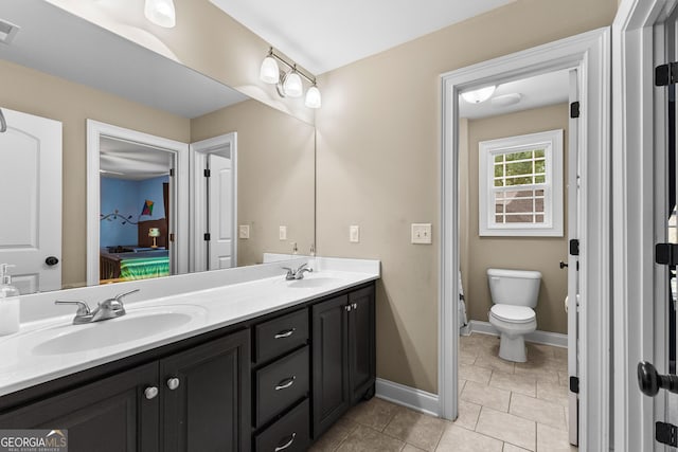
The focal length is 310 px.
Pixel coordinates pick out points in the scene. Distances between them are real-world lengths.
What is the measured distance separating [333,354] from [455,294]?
822 mm

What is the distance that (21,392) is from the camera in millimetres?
700

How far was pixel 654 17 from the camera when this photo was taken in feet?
3.62

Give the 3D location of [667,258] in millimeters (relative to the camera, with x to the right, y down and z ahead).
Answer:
(1131, 113, 1051)

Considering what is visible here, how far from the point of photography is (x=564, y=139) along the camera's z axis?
2963 millimetres

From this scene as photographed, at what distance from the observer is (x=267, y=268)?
2.09 meters

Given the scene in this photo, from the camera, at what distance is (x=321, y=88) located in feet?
7.97

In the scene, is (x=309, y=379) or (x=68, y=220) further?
(x=309, y=379)

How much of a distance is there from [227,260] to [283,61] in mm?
1441

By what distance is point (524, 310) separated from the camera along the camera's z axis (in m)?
2.74

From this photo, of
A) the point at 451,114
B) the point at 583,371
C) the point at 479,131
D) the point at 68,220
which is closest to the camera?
the point at 68,220

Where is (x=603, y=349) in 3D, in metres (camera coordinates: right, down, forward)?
(1.24, 0.58, 1.43)

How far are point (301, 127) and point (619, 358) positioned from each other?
2.25m

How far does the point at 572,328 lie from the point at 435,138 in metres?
1.30

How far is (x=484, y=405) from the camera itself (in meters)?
1.99

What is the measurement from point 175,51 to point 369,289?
1744mm

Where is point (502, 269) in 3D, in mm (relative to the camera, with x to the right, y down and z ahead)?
(1718, 456, 3207)

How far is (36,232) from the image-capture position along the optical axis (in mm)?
1121

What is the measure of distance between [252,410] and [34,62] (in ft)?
5.10

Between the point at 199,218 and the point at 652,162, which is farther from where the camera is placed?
the point at 199,218

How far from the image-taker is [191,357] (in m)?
1.02

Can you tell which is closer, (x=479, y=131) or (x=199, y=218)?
(x=199, y=218)

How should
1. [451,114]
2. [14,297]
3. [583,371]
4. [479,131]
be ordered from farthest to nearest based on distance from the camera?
1. [479,131]
2. [451,114]
3. [583,371]
4. [14,297]
